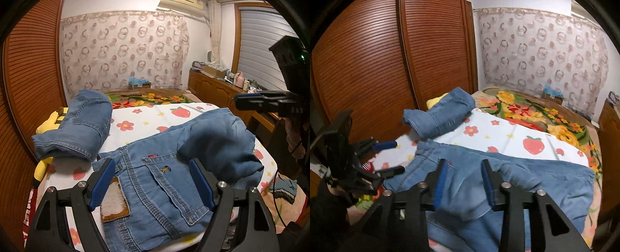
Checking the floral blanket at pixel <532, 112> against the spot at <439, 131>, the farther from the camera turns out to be the floral blanket at pixel <532, 112>.
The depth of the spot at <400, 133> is 89.6 centimetres.
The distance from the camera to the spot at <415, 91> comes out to 84.6 centimetres.
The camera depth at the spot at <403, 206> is 6.5 centimetres.
